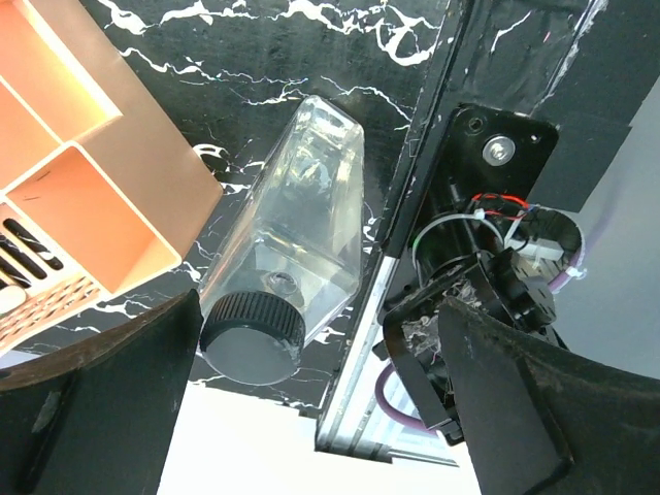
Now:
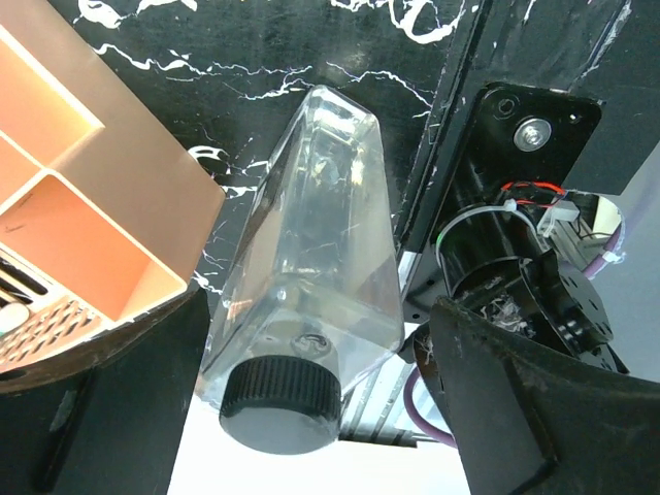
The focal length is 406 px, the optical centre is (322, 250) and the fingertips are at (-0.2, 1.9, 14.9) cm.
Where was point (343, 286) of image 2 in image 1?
[314, 239]
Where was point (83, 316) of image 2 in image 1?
[80, 293]
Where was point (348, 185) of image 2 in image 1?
[334, 183]
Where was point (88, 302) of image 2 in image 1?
[90, 274]
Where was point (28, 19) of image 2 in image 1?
[66, 21]
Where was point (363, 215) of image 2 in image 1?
[343, 204]
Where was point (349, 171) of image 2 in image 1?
[336, 171]
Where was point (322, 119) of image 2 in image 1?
[313, 122]
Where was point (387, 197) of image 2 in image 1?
[363, 190]
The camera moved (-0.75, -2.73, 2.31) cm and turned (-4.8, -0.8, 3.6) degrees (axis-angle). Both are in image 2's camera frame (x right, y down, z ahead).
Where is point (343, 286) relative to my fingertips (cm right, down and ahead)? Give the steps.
Same point in image 1: (314, 239)
Lens distortion: small
Without the rotation = (314, 239) rotated by (4.8, 0.8, -3.6) degrees = (318, 205)
Parallax in y = 205 - 286 = -81 px
Pixels from centre = 205 - 250 = -45 px
Depth = (focal length × move down - pixels from centre × move ahead) / parallax = (406 × (-2.73) - (-45) × 2.31) / (-81) = (-1108.38 - (-103.95)) / (-81) = -1004.43 / (-81) = 12.4 cm
Right of the camera = (x - centre x) × depth / focal length = (343 - 322) × 12.4 / 406 = 0.6 cm
Down from the camera = (y - centre y) × depth / focal length = (286 - 250) × 12.4 / 406 = 1.1 cm
Offset = (right, down, depth) - fingertips = (0.6, 1.1, 12.4) - (-0.2, 1.9, 14.9) = (0.8, -0.8, -2.5) cm
Between the fingers? no
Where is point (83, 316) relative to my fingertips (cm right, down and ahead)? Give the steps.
Same point in image 1: (80, 293)
Lens distortion: small
Without the rotation = (80, 293) rotated by (4.8, 0.8, -3.6) degrees = (91, 273)
Parallax in y = 273 - 316 = -43 px
Pixels from centre = 273 - 250 = 23 px
Depth = (focal length × move down - pixels from centre × move ahead) / parallax = (406 × (-2.73) - 23 × 2.31) / (-43) = (-1108.38 - 53.13) / (-43) = -1161.51 / (-43) = 27.0 cm
Right of the camera ≈ -16.1 cm
Down from the camera ≈ 4.4 cm
Offset = (right, down, depth) - fingertips = (-16.1, 4.4, 27.0) - (-0.2, 1.9, 14.9) = (-15.9, 2.5, 12.1) cm
Between the fingers? no
